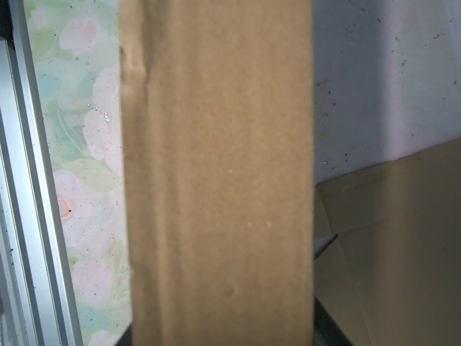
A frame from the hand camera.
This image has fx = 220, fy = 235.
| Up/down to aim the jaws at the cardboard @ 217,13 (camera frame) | up |
